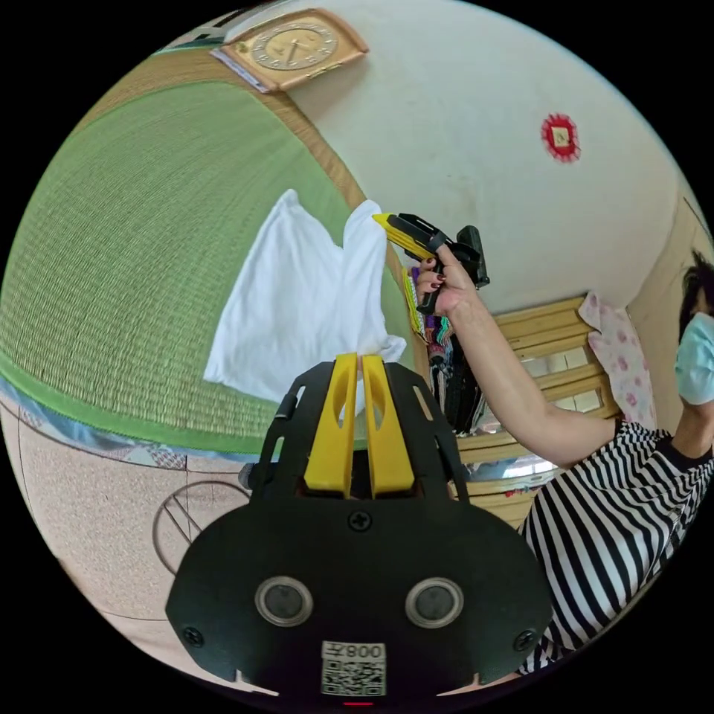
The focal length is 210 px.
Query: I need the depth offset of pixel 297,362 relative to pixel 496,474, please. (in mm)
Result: -1065
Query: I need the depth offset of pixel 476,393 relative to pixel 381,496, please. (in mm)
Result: 1138
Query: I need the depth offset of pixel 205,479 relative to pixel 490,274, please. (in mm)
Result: -666
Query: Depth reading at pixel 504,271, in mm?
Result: 1213
